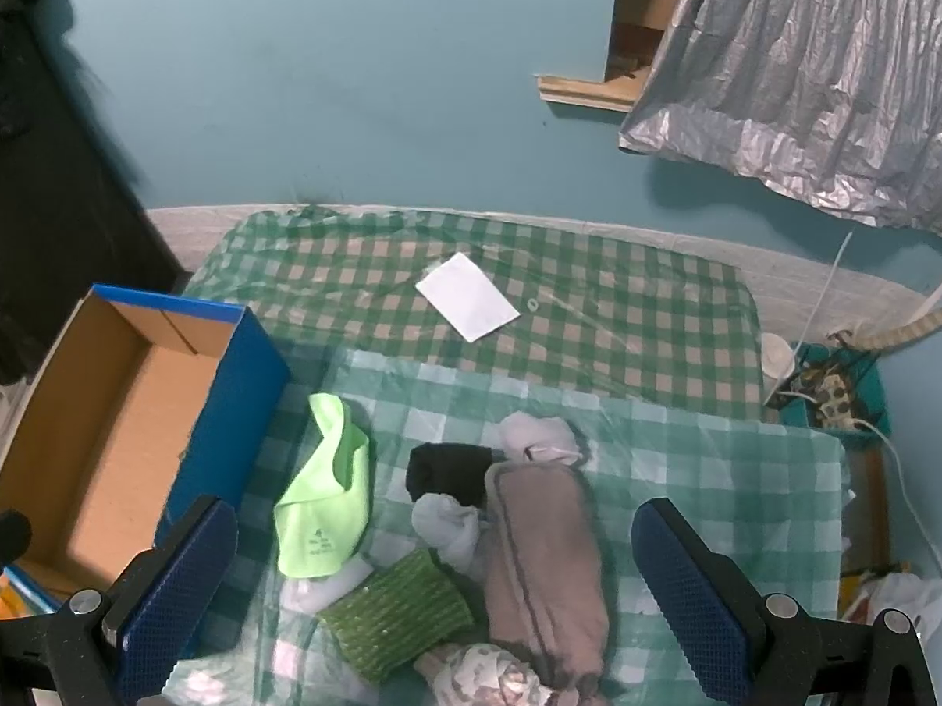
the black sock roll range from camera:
367 millimeters
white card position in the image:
column 468, row 296
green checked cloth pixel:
column 687, row 471
